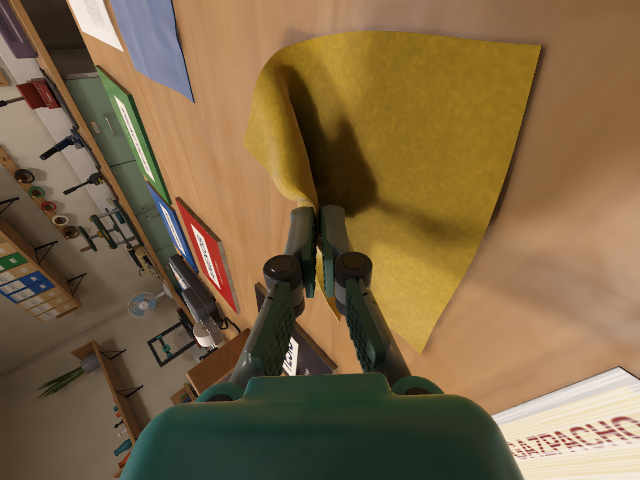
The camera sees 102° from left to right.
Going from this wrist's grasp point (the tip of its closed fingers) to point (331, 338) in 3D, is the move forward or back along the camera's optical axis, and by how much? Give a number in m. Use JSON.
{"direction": "forward", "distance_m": 0.126}

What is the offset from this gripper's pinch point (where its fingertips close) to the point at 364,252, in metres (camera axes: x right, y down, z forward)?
(0.029, 0.008, 0.027)

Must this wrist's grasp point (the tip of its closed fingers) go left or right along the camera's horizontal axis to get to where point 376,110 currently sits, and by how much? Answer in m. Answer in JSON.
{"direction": "right", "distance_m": 0.026}

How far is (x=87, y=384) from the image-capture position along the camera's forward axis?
8.045 ft

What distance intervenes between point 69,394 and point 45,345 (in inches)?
23.43

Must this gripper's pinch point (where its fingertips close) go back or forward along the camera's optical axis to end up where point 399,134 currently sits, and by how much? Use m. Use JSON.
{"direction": "back", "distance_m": 0.025}

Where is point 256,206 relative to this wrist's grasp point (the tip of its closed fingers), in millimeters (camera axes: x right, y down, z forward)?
(-60, -32, 113)

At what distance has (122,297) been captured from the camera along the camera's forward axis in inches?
113.50

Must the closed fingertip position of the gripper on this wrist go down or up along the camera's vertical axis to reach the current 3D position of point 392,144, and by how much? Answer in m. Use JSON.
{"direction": "up", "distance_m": 0.042}

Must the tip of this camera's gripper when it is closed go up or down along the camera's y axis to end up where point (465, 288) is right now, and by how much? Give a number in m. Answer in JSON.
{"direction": "down", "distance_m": 0.023}

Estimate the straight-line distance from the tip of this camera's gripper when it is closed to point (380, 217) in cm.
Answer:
3.6

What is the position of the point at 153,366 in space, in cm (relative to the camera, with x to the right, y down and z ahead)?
(-168.1, 127.7, 261.4)

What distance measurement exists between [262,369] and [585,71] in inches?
4.71

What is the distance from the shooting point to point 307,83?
13.2 cm

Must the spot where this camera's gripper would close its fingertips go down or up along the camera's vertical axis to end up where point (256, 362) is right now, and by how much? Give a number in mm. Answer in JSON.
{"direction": "down", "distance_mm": 36}

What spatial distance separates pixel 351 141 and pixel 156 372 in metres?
3.252

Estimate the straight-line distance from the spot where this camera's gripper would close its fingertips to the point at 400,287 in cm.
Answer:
5.9

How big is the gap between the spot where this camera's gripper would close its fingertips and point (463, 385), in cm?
12.4

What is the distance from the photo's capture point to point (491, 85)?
8.1 cm

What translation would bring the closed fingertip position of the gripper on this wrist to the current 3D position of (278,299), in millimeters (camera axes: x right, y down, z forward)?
(-14, 21, -47)
